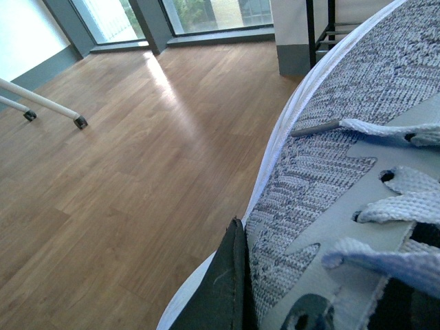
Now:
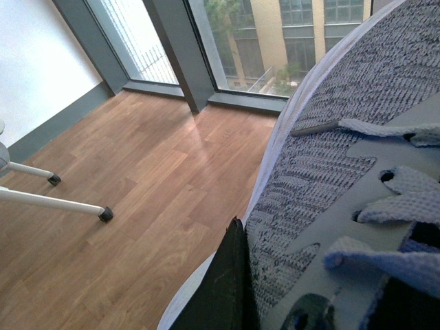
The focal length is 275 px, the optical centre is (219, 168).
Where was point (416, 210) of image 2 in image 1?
on the gripper
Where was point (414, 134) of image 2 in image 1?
on the gripper
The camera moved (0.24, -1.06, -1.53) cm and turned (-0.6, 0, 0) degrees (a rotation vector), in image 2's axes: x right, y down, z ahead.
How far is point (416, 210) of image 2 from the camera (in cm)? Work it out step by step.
In image 1: it moves with the camera, so can't triangulate
Estimated depth ~ 6.0 cm
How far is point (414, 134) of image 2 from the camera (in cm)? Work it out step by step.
In image 1: it moves with the camera, so can't triangulate
Estimated depth ~ 7.2 cm
